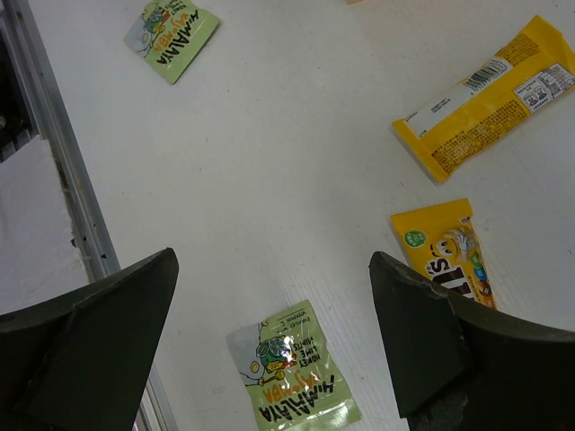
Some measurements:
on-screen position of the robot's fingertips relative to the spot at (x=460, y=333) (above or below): above
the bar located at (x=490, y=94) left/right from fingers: 16.4 cm to the right
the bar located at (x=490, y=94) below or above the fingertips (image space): above
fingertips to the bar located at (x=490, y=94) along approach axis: 16.8 cm
